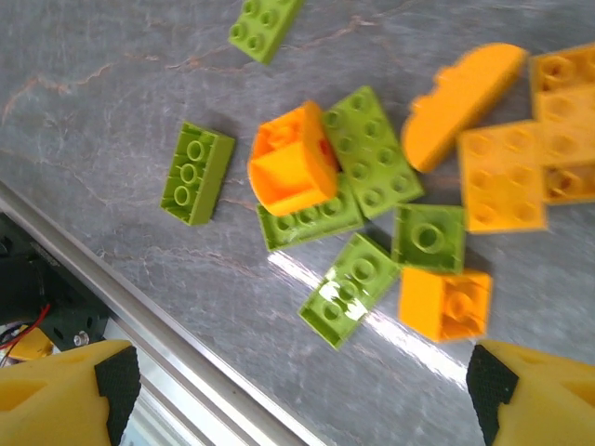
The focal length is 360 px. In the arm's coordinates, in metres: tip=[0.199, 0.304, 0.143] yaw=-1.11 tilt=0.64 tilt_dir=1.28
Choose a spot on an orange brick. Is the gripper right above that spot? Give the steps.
Orange brick: at (500, 167)
Where the gripper would land: (401, 280)
Offset right in the picture: about 0.045 m
Offset up in the picture: about 0.057 m
Picture right, in the arm's axes = (cos(yaw), sin(yaw)) = (cos(-1.11), sin(-1.11)) = (0.445, -0.896)
Picture up, in the arm's axes = (-sin(yaw), cos(yaw)) = (0.896, 0.445)
Move = offset right * picture right + offset up * picture up = 0.045 * (0.445, -0.896) + 0.057 * (0.896, 0.445) = (0.071, -0.015) m
Target = tip + move = (0.199, 0.304) + (0.071, -0.015) = (0.270, 0.289) m
Distance to move = sqrt(0.071^2 + (-0.015)^2) = 0.073 m
Lined up (within 0.02 m)? 0.073 >= 0.02, so no
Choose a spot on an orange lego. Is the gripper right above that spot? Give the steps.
Orange lego: at (469, 87)
Where the gripper would land: (401, 280)
Offset right in the picture: about 0.032 m
Offset up in the picture: about 0.090 m
Picture right, in the arm's axes = (cos(yaw), sin(yaw)) = (cos(-1.11), sin(-1.11)) = (0.445, -0.896)
Picture up, in the arm's axes = (-sin(yaw), cos(yaw)) = (0.896, 0.445)
Move = offset right * picture right + offset up * picture up = 0.032 * (0.445, -0.896) + 0.090 * (0.896, 0.445) = (0.095, 0.011) m
Target = tip + move = (0.199, 0.304) + (0.095, 0.011) = (0.294, 0.315) m
Distance to move = sqrt(0.095^2 + 0.011^2) = 0.096 m
Lined up (within 0.02 m)? 0.096 >= 0.02, so no
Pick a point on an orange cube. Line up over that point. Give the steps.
Orange cube: at (444, 307)
Where the gripper would land: (401, 280)
Offset right in the picture: about 0.022 m
Offset up in the picture: about -0.010 m
Picture right, in the arm's axes = (cos(yaw), sin(yaw)) = (cos(-1.11), sin(-1.11)) = (0.445, -0.896)
Picture up, in the arm's axes = (-sin(yaw), cos(yaw)) = (0.896, 0.445)
Move = offset right * picture right + offset up * picture up = 0.022 * (0.445, -0.896) + (-0.010) * (0.896, 0.445) = (0.001, -0.024) m
Target = tip + move = (0.199, 0.304) + (0.001, -0.024) = (0.200, 0.280) m
Distance to move = sqrt(0.001^2 + (-0.024)^2) = 0.024 m
Already lined up (within 0.02 m)? 0.024 >= 0.02, so no
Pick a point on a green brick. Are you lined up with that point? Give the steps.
Green brick: at (203, 152)
Where the gripper would land: (401, 280)
Offset right in the picture: about -0.126 m
Offset up in the picture: about 0.074 m
Picture right, in the arm's axes = (cos(yaw), sin(yaw)) = (cos(-1.11), sin(-1.11)) = (0.445, -0.896)
Picture up, in the arm's axes = (-sin(yaw), cos(yaw)) = (0.896, 0.445)
Move = offset right * picture right + offset up * picture up = -0.126 * (0.445, -0.896) + 0.074 * (0.896, 0.445) = (0.010, 0.146) m
Target = tip + move = (0.199, 0.304) + (0.010, 0.146) = (0.209, 0.450) m
Distance to move = sqrt(0.010^2 + 0.146^2) = 0.146 m
Lined up (within 0.02 m)? 0.146 >= 0.02, so no
